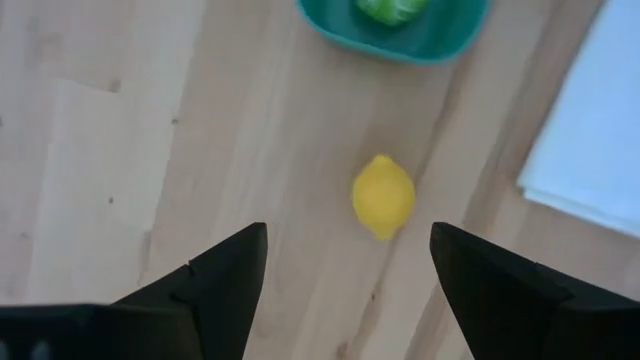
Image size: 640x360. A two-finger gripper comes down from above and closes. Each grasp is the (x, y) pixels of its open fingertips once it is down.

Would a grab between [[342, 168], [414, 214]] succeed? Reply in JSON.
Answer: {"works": true}

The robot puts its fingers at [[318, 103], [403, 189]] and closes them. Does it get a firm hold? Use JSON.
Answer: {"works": false, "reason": "finger_hits_object"}

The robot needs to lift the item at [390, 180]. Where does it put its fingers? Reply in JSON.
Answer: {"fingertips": [[342, 216], [417, 166]]}

